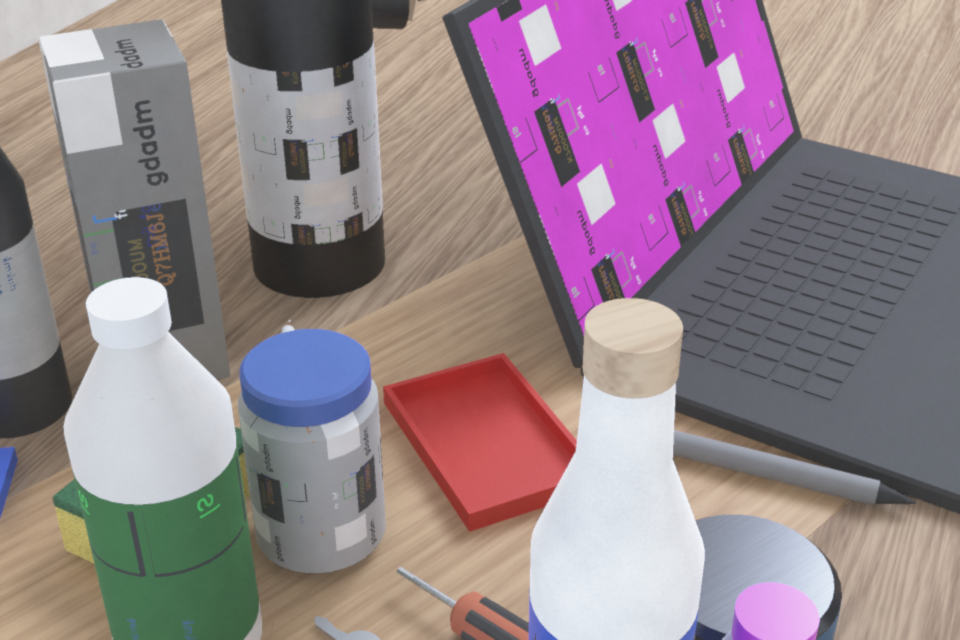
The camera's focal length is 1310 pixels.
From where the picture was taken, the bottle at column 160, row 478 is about 508 mm away.
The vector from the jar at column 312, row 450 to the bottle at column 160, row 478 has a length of 91 mm.
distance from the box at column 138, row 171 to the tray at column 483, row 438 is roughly 231 mm
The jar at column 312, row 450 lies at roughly 584 mm from the camera.
